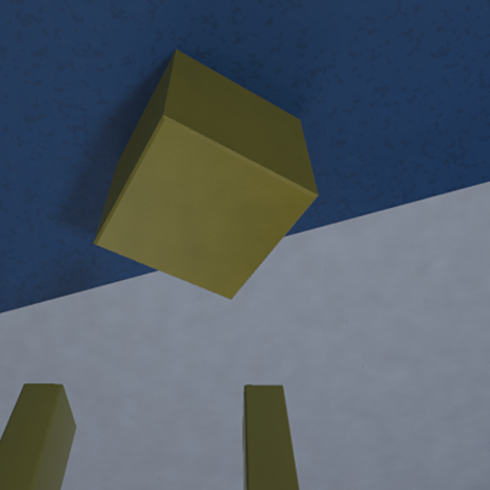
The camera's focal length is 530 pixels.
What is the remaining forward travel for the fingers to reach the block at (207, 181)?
82 millimetres
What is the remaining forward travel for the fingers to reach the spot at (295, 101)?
144 millimetres
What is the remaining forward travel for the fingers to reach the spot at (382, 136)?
145 millimetres
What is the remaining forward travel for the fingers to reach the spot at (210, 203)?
82 millimetres
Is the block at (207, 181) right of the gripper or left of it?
Right
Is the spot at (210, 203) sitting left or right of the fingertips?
Right
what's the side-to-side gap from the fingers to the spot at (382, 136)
89 millimetres to the right
